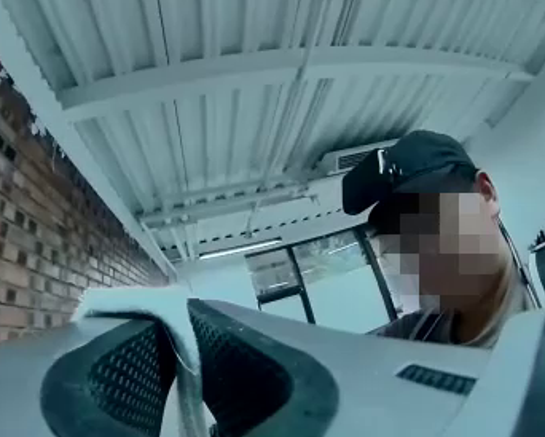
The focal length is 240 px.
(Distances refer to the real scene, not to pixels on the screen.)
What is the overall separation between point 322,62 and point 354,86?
0.640m

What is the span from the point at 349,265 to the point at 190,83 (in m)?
4.658

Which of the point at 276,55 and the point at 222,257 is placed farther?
the point at 222,257

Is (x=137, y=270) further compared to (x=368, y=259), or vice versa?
(x=368, y=259)

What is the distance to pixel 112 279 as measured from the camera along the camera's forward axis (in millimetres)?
1214

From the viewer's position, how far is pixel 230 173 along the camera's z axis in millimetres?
2319

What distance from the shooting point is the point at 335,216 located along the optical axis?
4.934 m

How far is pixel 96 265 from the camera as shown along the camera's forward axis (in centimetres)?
100.6

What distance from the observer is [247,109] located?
1.651m

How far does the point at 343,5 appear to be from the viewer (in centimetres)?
117.9

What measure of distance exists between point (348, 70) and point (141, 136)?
146.1cm

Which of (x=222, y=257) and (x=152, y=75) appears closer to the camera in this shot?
(x=152, y=75)

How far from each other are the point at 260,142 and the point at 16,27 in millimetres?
1893

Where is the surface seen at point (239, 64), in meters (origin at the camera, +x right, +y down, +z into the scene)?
(-0.126, -0.831, 1.171)

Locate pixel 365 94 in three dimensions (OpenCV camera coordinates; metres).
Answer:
(0.842, -0.993, 1.980)

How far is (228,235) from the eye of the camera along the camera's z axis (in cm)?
403.3

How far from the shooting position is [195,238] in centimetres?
342.5

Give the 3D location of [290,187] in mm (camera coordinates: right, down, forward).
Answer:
(182, -297, 2429)

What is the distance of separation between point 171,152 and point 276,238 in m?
2.299

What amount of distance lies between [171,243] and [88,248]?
242.7 centimetres

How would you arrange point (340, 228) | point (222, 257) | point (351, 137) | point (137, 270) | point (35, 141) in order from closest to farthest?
point (35, 141), point (137, 270), point (351, 137), point (222, 257), point (340, 228)

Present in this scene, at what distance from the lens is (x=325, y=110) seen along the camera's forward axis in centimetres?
198.3

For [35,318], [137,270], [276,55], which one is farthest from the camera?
[137,270]
